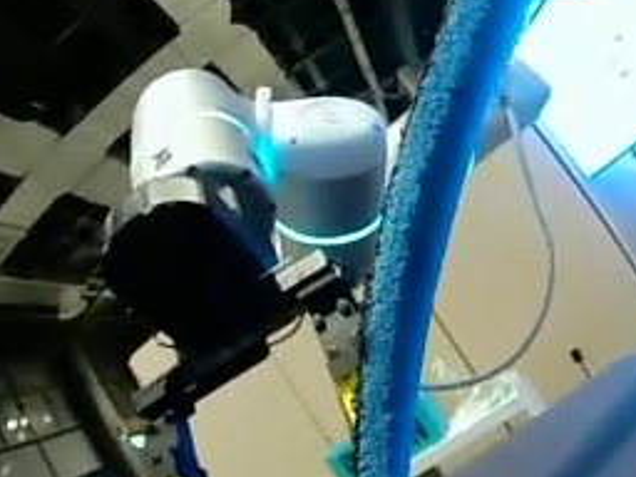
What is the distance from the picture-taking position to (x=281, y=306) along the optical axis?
0.835ft

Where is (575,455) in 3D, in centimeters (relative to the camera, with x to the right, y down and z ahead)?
(31.5, 25.8, 54.7)

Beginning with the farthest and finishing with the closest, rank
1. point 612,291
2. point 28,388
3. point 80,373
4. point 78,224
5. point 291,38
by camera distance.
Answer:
point 80,373 > point 28,388 > point 78,224 > point 291,38 > point 612,291

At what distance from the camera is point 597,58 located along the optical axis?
1619 millimetres

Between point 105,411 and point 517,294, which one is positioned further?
point 105,411

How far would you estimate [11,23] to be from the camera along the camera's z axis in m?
3.790

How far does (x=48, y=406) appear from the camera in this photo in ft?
23.041

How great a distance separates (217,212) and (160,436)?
0.119 metres

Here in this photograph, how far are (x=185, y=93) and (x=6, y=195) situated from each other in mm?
5824

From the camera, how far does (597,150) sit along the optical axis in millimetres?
1697

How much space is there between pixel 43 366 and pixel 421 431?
7.557 meters

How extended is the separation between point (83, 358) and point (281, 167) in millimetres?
8361

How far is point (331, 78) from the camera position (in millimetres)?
6614

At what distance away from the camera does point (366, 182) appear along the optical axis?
0.402 m

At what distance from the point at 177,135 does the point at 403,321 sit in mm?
297

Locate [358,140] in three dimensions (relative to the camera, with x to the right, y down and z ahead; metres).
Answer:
(0.029, -0.075, 0.393)

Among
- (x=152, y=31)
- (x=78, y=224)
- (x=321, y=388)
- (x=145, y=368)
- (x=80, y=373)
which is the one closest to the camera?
(x=321, y=388)

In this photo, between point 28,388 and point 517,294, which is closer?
point 517,294

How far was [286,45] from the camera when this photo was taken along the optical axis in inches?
228.24

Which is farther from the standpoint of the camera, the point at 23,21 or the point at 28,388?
the point at 28,388

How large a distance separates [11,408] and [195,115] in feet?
26.087

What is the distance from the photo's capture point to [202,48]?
5132 millimetres

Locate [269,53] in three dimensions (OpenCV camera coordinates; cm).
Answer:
(-58.7, -212.9, 573.9)
